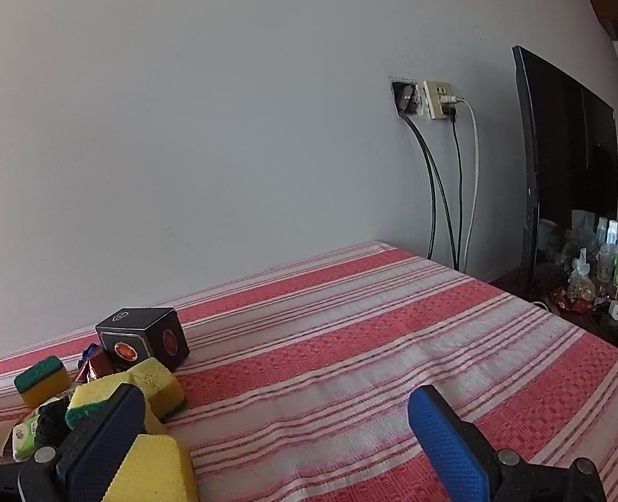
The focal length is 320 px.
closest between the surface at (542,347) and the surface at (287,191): the surface at (542,347)
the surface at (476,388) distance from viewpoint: 194 mm
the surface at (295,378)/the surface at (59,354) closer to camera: the surface at (295,378)
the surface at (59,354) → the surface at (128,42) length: 452 mm
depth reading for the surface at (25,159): 306 mm
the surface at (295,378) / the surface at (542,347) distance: 220 mm
